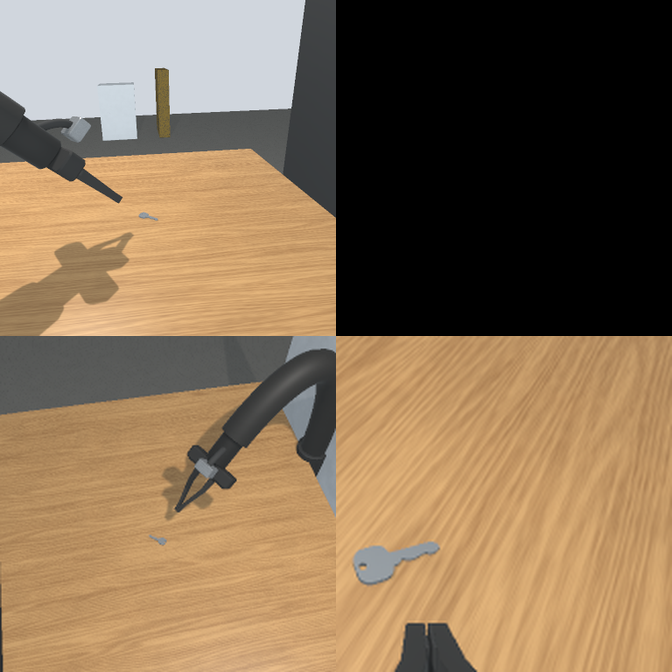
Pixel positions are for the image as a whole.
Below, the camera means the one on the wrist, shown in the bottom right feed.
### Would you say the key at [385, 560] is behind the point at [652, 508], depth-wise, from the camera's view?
nope

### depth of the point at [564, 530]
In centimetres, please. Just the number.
25.9

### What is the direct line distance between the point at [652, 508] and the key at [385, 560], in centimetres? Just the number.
16.6

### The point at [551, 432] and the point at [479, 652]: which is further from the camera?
point at [551, 432]

